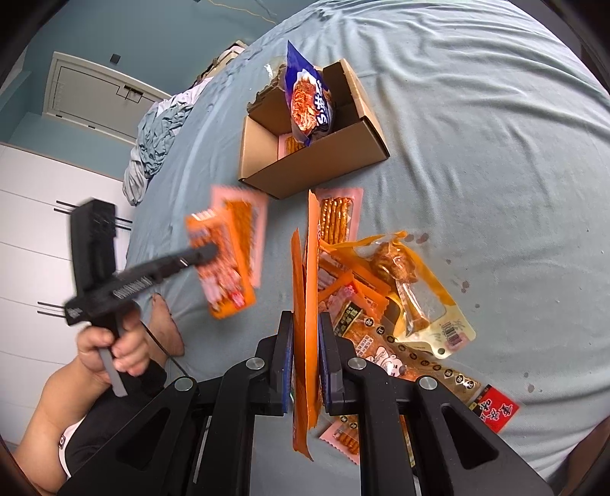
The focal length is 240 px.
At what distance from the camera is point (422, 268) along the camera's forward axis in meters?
0.223

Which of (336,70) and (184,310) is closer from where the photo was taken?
(336,70)

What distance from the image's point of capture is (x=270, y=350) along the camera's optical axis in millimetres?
86

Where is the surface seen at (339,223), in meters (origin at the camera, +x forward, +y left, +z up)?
(0.293, -0.048, 0.042)

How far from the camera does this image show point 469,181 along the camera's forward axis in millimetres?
211

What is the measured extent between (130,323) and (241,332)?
21.6cm

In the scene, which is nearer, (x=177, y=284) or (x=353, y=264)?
(x=353, y=264)

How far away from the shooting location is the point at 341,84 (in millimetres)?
270

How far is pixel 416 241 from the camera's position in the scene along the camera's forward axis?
0.797ft

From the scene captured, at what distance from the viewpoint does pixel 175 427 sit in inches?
1.76

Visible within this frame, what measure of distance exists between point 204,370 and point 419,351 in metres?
0.419

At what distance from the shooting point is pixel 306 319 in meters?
0.095

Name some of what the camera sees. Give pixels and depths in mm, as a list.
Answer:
- blue sheet (477, 134): 207 mm

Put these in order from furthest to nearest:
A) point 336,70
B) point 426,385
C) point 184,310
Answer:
1. point 184,310
2. point 336,70
3. point 426,385

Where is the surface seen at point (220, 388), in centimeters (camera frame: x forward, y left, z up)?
(6.3, 2.5, -4.0)

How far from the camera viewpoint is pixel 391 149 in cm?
28.0

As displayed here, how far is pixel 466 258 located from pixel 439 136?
0.538 ft

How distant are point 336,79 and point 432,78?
153 millimetres
